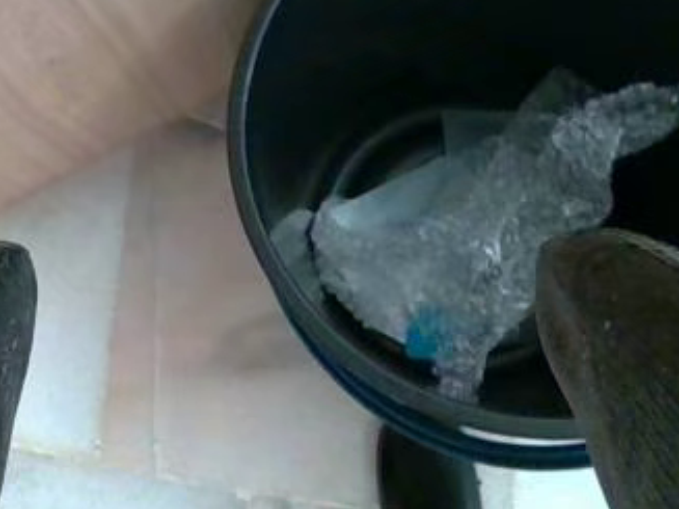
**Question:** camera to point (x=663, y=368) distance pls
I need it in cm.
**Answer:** Roughly 8.0 centimeters.

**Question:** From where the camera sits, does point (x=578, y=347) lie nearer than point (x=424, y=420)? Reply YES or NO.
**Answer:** YES.

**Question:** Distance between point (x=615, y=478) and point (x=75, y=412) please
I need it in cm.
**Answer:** Roughly 63.2 centimeters.

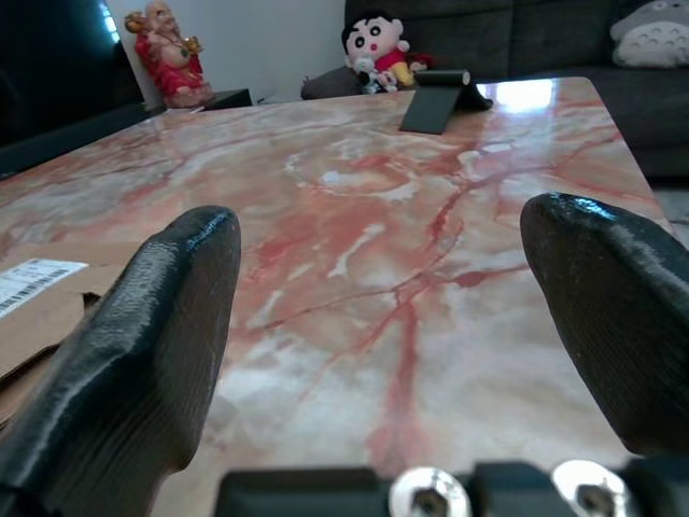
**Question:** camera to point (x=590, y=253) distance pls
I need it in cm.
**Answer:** Roughly 7.5 centimeters.

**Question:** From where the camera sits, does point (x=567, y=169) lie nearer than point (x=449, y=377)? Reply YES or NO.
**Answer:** NO.

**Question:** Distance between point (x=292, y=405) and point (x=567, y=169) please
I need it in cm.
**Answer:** Roughly 31.5 centimeters.

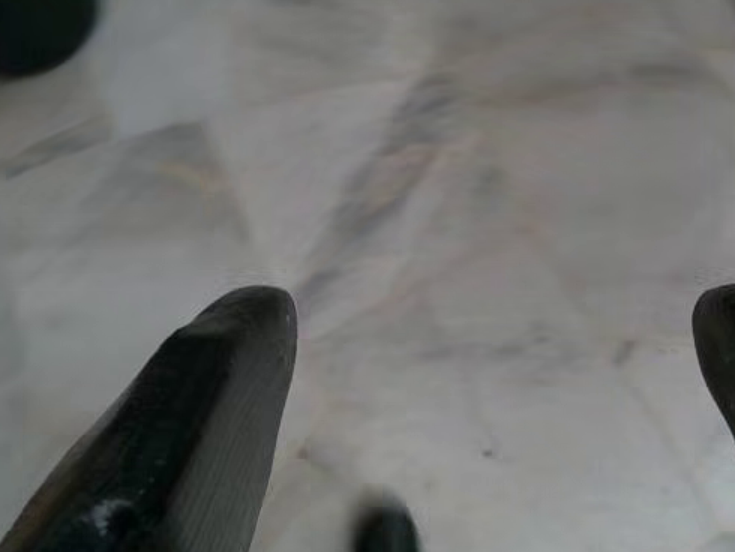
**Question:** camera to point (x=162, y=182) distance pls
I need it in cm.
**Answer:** Roughly 86.2 centimeters.

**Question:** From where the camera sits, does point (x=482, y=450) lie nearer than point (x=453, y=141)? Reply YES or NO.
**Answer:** YES.

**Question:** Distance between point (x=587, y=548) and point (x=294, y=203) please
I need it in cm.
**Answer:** Roughly 53.5 centimeters.

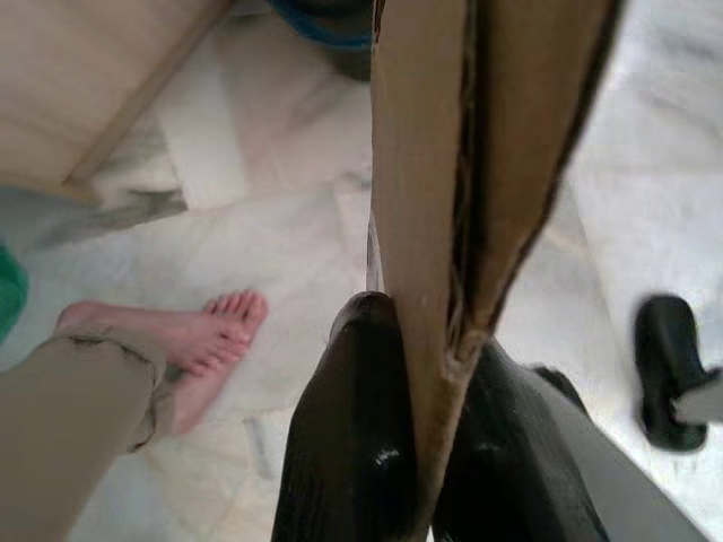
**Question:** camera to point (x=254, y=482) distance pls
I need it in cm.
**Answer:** Roughly 66.9 centimeters.

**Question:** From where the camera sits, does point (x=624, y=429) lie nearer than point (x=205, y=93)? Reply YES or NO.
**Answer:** YES.

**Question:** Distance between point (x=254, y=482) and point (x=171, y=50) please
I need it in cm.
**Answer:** Roughly 65.5 centimeters.

